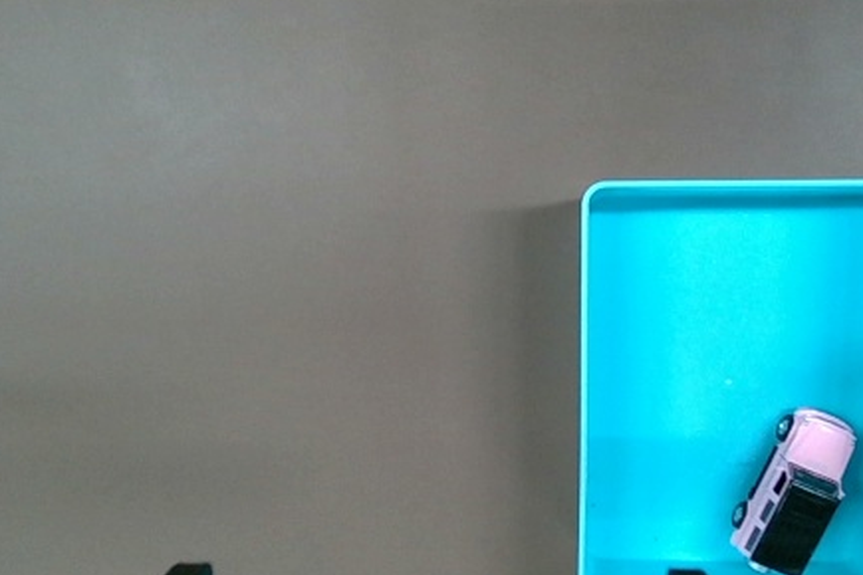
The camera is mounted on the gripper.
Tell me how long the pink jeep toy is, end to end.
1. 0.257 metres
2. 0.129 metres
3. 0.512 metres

2. 0.129 metres

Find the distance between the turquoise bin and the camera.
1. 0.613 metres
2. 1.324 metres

1. 0.613 metres

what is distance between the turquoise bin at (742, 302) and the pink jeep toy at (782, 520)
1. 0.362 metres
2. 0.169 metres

2. 0.169 metres

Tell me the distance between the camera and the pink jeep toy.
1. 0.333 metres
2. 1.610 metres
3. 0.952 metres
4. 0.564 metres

4. 0.564 metres

